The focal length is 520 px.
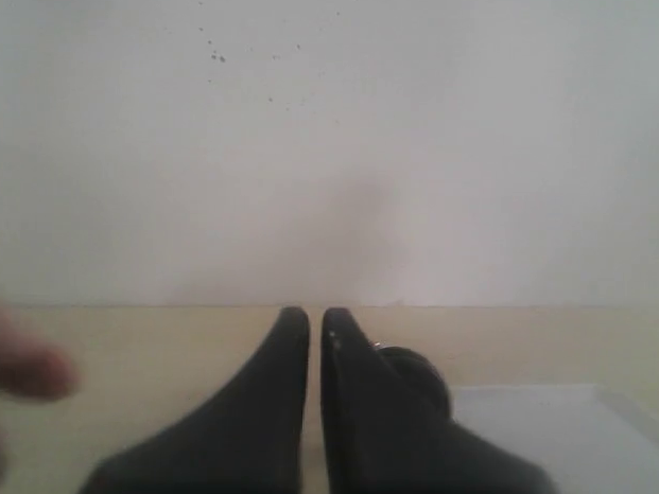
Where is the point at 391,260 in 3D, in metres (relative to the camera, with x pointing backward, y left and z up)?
(-0.678, -0.080, -0.017)

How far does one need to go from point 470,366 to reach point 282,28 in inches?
16.51

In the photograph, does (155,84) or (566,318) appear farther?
(566,318)

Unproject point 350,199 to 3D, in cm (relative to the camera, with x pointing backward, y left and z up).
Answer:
(-63.5, -2.6, 5.8)

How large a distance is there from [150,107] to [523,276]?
20.88 inches

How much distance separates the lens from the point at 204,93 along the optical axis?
55.7 centimetres

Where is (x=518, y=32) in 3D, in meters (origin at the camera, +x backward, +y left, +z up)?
(-0.606, -0.220, 0.251)

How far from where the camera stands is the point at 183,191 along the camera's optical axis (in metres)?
0.589

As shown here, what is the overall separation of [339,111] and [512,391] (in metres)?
0.354

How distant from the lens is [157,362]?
53.1 cm

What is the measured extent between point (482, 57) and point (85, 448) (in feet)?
1.840

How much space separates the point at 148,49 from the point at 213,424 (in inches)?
21.23

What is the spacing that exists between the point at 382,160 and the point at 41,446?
0.440m

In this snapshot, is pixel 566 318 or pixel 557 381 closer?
pixel 557 381

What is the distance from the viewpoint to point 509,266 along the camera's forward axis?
2.373ft

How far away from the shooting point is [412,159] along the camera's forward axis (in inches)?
24.93

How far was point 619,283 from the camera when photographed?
2.545 feet

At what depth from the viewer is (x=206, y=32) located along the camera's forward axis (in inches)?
21.08

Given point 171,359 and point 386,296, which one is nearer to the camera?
point 171,359

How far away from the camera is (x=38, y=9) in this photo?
49.7cm

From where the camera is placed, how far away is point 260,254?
636 millimetres
